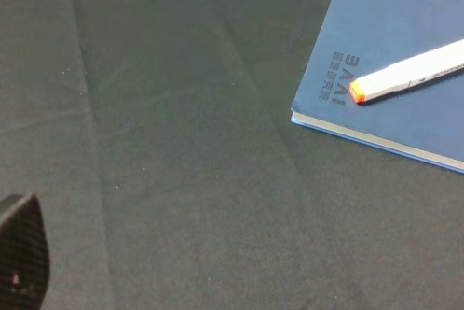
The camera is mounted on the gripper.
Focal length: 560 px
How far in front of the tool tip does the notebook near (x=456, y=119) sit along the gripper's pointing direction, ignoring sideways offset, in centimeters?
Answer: It's 23.3 cm.
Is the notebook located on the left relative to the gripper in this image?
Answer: no
